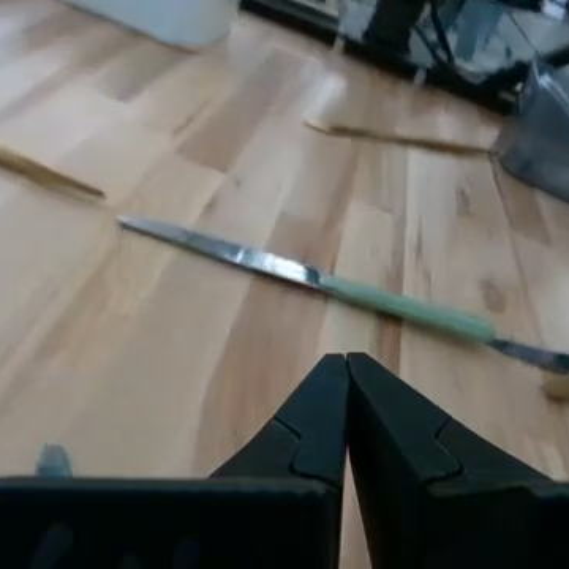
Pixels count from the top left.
What distance along the pointing axis separates the jaws from the silver blade at (242, 255)? I need it in centimetres. Tell me briefly. -> Around 18.4 centimeters to go.
What distance along the pointing axis separates the jaws from the pale green handle at (435, 316)? I need it in centimetres. Tell me briefly. -> Around 17.3 centimeters to go.
Could you work out how far sideways the hand needs to shift to line up with the silver blade at (242, 255)? I need it in centimetres. Tell me briefly. -> From here, 4.5 centimeters left.
Side of the pale green handle at (435, 316) with respect to the end effector: left or right? Tell me briefly. -> Right, judging by the image.
